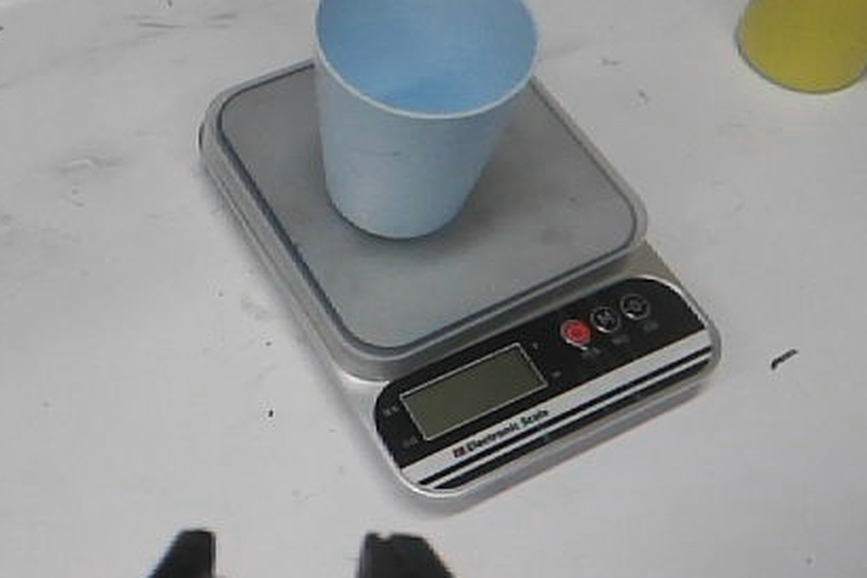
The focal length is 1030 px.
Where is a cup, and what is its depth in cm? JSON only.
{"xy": [428, 39], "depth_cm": 38.5}
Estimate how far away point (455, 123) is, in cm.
33.2
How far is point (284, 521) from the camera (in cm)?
38.5
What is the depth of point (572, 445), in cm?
40.6
